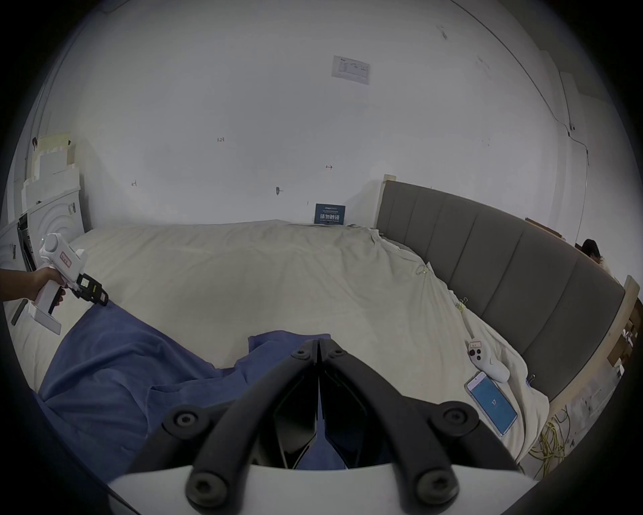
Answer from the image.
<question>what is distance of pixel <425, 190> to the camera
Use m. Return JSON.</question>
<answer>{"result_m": 0.657}</answer>
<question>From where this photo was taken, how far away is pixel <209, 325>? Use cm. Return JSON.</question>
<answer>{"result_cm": 33.2}</answer>
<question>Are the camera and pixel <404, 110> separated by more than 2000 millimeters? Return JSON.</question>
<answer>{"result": false}</answer>
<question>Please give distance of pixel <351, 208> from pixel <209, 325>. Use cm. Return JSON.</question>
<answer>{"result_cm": 98.8}</answer>
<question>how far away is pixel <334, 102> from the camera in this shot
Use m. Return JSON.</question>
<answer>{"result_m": 0.817}</answer>
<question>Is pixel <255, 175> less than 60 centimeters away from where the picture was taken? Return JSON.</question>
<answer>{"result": false}</answer>
